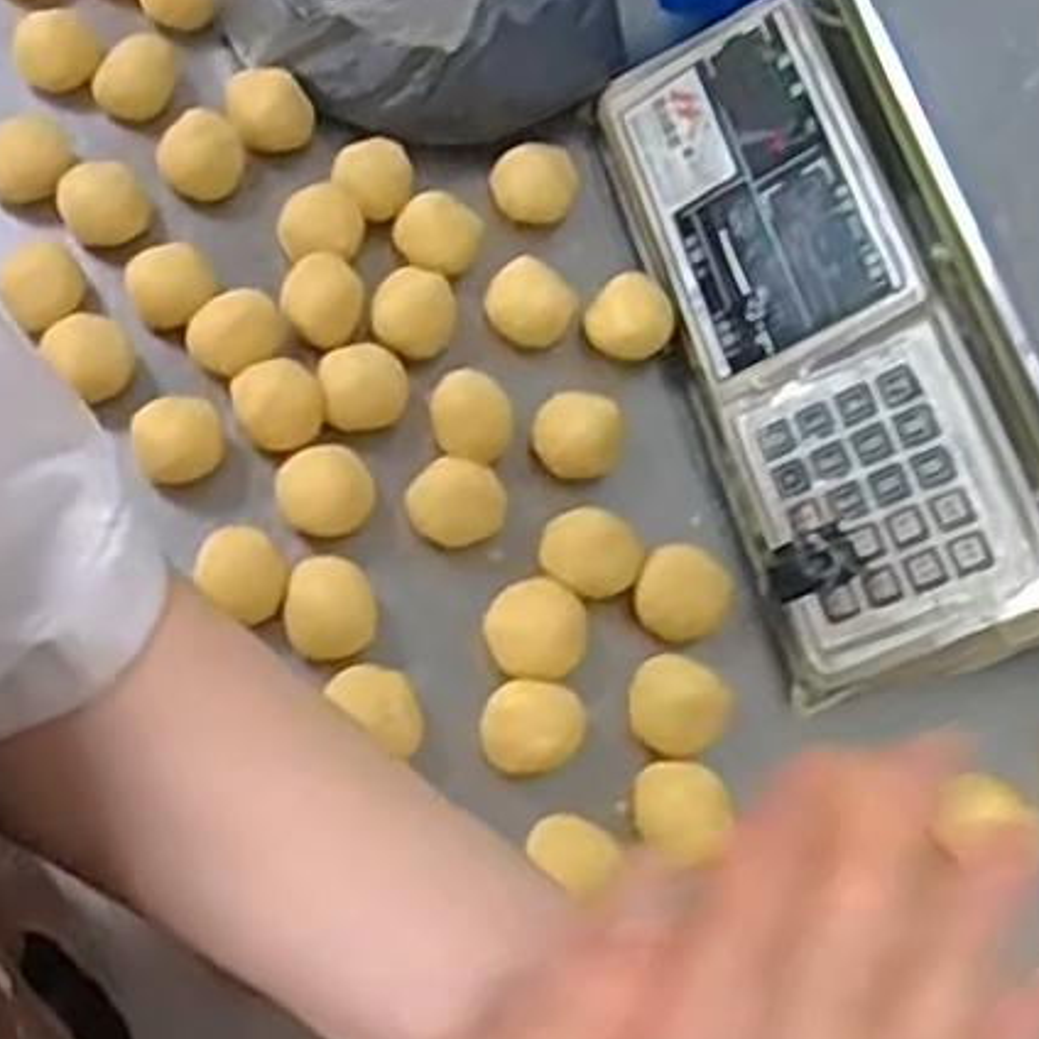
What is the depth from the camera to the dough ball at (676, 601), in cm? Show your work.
Edges: (682, 543), (682, 646)
True span parallel to the image plane ≈ 4.7 cm
Span in the image = 646 - 543 = 103 px
Focal length ≈ 1400 px
Depth = focal length * true span / span in the image = 1400 * 4.7 / 103 = 63.9 cm
